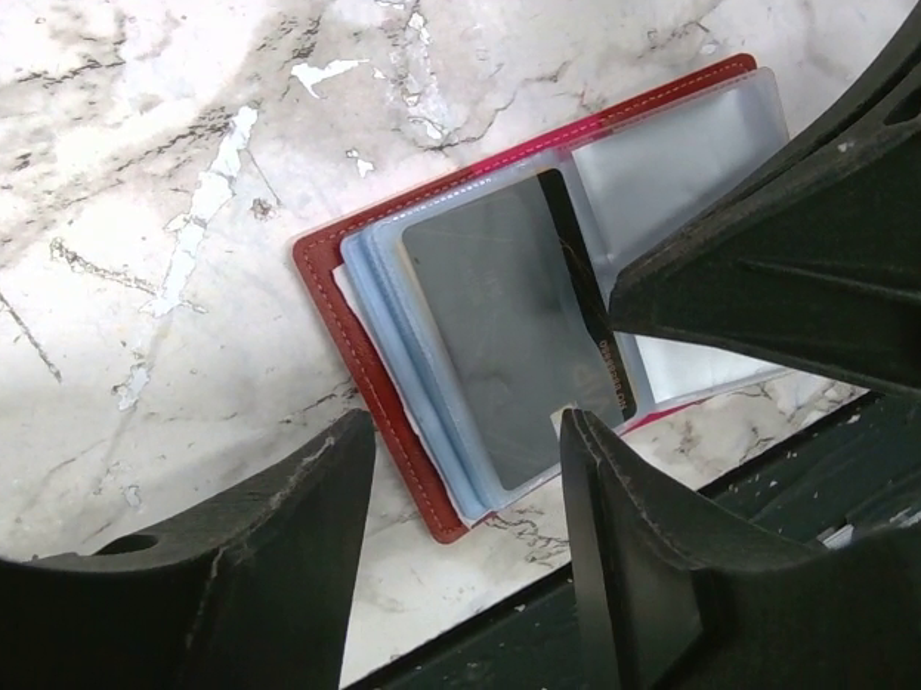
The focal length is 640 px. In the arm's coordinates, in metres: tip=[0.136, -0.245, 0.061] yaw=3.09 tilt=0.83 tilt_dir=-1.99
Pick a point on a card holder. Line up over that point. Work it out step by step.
Card holder: pixel (318, 253)
Spot straight below the gripper: (426, 393)
Offset right in the image ≈ -0.028 m
Offset up in the image ≈ 0.041 m
Image right, in the arm's axes = (cos(yaw), sin(yaw)) = (cos(3.09), sin(3.09)) = (-0.999, 0.052)
Image up, in the arm's axes = (-sin(yaw), cos(yaw)) = (-0.052, -0.999)
Move = offset right · image right + offset up · image up = -0.028 · (-0.999, 0.052) + 0.041 · (-0.052, -0.999) = (0.026, -0.042) m
Target = tip + move = (0.136, -0.245) + (0.026, -0.042) = (0.162, -0.287) m
Distance to move = √(0.026² + (-0.042)²) = 0.049 m
Lined up already (within 0.02 m)? 0.049 ≥ 0.02, so no
